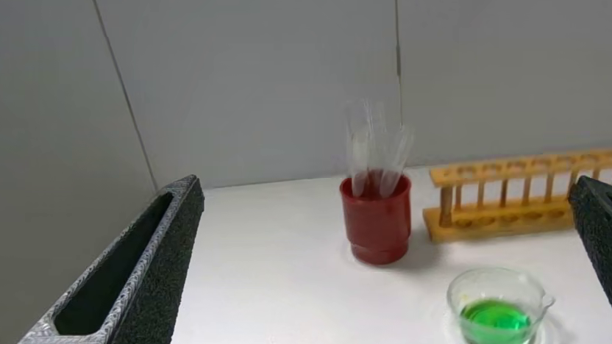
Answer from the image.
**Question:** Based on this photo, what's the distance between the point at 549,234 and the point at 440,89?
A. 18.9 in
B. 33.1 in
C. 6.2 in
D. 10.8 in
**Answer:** D. 10.8 in

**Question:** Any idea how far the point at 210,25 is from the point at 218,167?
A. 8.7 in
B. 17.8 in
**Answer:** A. 8.7 in

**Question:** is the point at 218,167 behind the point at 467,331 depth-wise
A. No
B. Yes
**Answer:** B. Yes

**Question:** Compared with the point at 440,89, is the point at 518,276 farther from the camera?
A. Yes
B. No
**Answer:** B. No

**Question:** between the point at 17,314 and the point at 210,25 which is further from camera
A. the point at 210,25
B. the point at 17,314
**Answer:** B. the point at 17,314

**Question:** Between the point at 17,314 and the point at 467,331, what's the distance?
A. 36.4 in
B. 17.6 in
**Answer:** A. 36.4 in

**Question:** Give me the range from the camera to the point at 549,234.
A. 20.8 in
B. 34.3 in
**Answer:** A. 20.8 in

